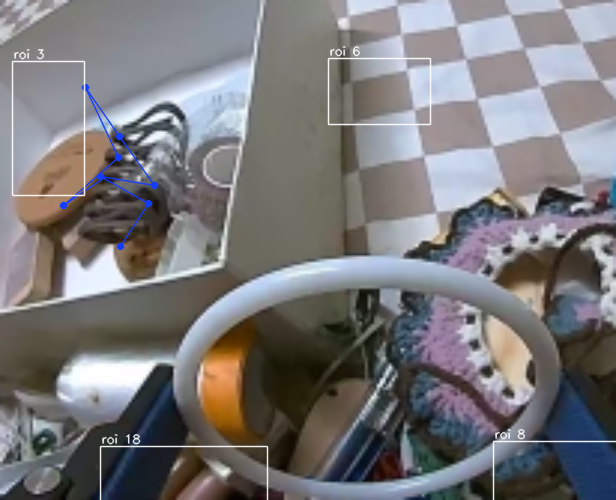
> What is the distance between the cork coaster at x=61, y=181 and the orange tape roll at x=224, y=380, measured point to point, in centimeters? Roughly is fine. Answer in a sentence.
It's about 27 centimetres.
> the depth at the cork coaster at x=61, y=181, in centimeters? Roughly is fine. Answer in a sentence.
It's about 38 centimetres away.
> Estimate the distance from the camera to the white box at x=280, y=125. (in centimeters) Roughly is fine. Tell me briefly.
22 centimetres from the camera.
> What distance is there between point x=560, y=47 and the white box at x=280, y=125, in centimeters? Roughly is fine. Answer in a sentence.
That's roughly 20 centimetres.
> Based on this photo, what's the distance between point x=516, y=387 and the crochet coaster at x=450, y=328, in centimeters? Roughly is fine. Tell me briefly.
~3 centimetres
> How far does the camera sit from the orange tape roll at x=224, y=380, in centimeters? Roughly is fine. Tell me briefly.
Roughly 19 centimetres.
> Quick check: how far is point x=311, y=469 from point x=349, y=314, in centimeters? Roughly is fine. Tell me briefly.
Best guess: 8 centimetres.
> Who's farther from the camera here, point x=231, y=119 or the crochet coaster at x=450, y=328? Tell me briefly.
Point x=231, y=119, I'd say.
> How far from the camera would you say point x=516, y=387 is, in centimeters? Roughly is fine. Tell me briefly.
Roughly 17 centimetres from the viewpoint.
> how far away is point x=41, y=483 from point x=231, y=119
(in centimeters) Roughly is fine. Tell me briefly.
Roughly 28 centimetres in a straight line.
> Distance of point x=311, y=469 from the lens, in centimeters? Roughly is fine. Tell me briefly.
21 centimetres.
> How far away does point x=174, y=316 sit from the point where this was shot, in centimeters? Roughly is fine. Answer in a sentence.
Point x=174, y=316 sits about 19 centimetres away.
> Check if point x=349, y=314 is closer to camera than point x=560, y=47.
yes
